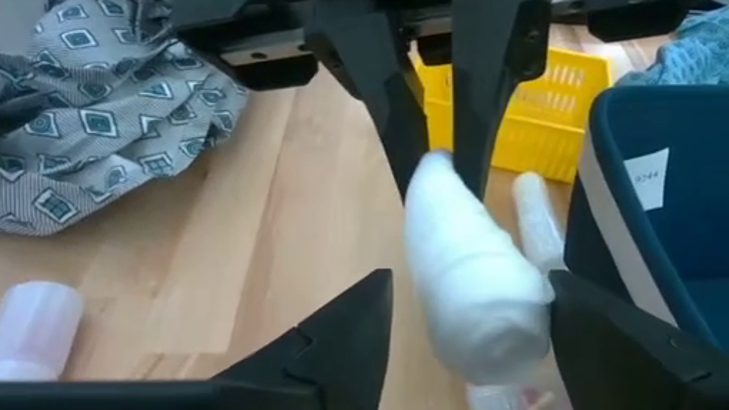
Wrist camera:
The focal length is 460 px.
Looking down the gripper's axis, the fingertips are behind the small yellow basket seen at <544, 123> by 0.23 m.
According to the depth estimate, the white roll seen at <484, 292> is 0.10 m from the camera.
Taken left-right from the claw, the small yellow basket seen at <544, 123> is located 0.07 m right.
